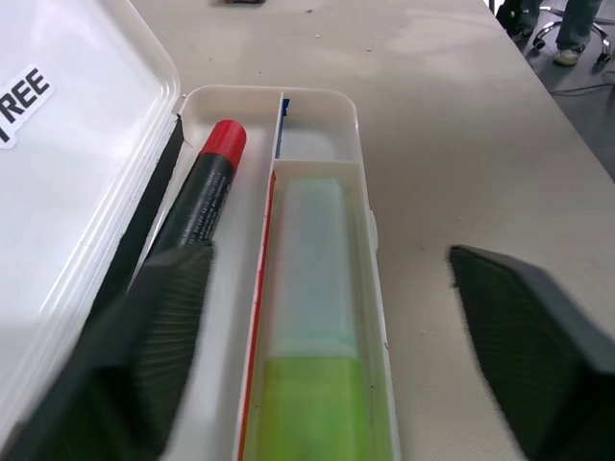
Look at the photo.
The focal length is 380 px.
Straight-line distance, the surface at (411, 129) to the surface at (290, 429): 164 mm.
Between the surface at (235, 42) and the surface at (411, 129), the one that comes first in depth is the surface at (411, 129).
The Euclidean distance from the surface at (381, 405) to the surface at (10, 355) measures 95 mm.
